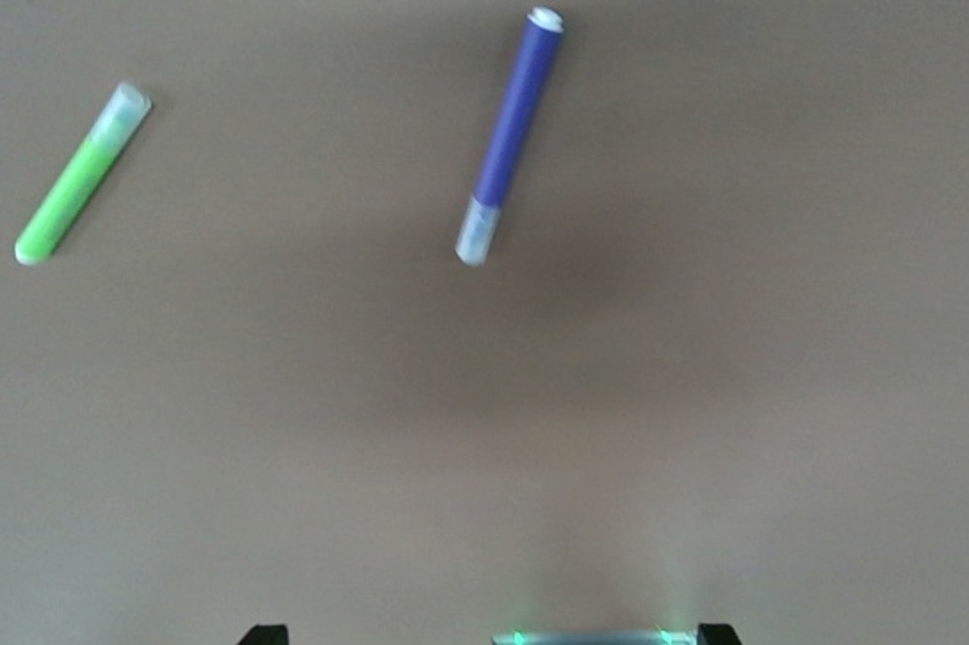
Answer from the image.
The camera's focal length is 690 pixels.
Prompt: Starting your eye at the green pen at (127, 107) in the image and moving it to the thin purple marker pen at (545, 27), does your gaze move right or left?
Response: right

Prompt: If the thin purple marker pen at (545, 27) tows the green pen at (127, 107) behind it, which way is the pair heading in the image, right or left?
Response: right

